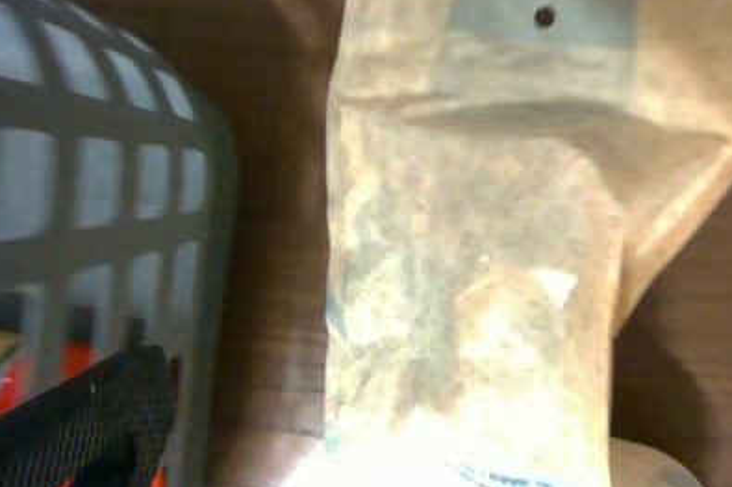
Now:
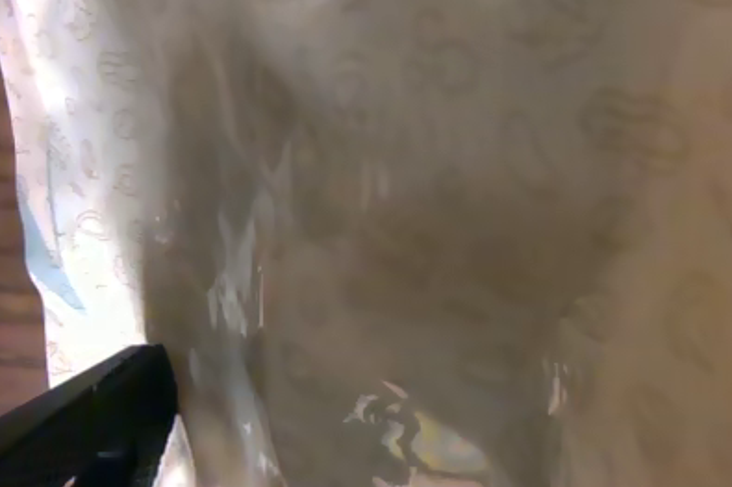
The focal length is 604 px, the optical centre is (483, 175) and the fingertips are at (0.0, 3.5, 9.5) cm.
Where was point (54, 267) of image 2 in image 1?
[339, 314]
